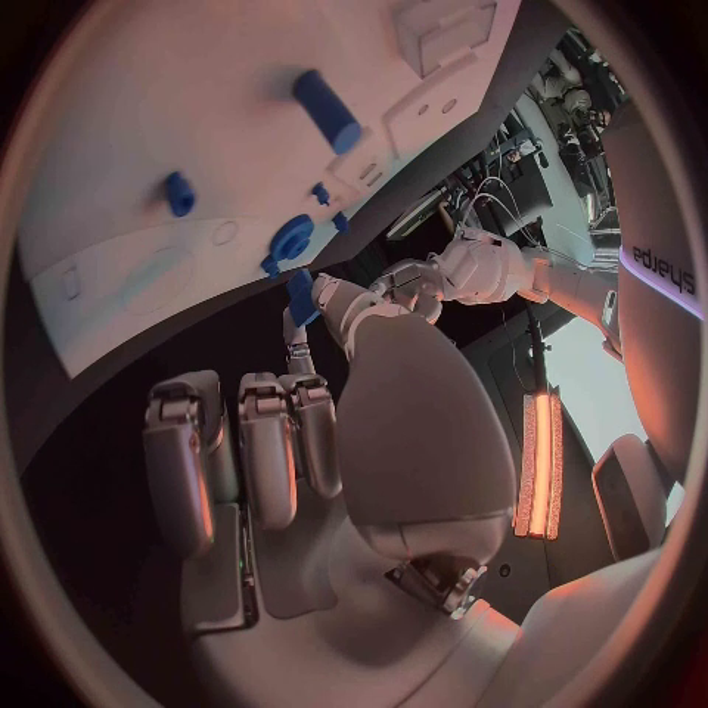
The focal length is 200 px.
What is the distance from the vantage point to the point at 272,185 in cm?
13.0

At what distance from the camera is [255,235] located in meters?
0.18

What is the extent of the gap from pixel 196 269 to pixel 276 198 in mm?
89

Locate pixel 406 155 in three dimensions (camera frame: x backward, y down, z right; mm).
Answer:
(-218, -221, 80)

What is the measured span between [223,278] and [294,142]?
0.15 m

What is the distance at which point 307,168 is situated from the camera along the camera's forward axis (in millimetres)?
144

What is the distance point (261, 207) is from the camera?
145 mm

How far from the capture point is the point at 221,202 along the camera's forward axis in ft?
0.34

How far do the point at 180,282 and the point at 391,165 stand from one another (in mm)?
276

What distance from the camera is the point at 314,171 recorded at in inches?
6.12

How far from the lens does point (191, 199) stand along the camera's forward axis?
0.209 ft

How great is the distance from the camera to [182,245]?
107mm

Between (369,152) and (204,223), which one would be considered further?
(369,152)

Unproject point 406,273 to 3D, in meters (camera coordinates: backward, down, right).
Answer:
(-0.291, -0.099, 0.089)

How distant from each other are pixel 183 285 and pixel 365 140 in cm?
20.0

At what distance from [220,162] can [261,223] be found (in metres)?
0.09

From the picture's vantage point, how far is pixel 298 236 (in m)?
0.22

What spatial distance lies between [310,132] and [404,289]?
226 millimetres

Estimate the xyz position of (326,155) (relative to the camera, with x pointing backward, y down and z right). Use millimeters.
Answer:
(-144, -142, -20)
